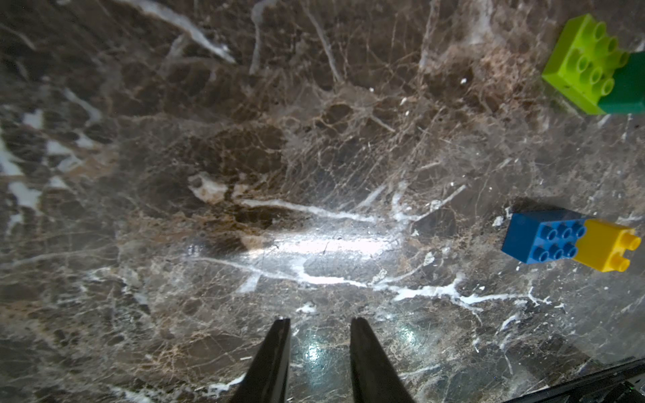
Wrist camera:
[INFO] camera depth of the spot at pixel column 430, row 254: 6.5 in.
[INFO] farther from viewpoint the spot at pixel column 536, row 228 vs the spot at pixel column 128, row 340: The spot at pixel column 536, row 228.
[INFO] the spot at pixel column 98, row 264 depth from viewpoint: 4.2 in.
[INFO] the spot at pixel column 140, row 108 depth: 3.7 in.
